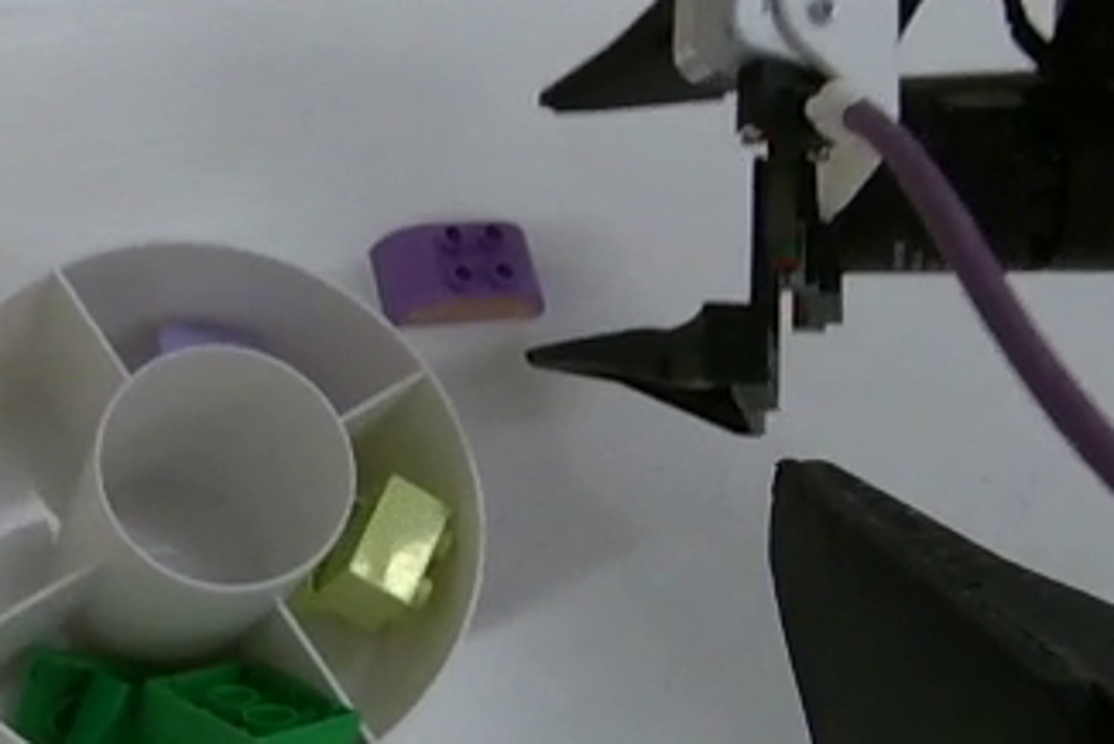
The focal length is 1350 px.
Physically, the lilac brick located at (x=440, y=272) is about 5.8 centimetres in length.
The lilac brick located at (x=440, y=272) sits 48.2 centimetres from the camera.
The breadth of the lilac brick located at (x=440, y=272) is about 3.5 centimetres.
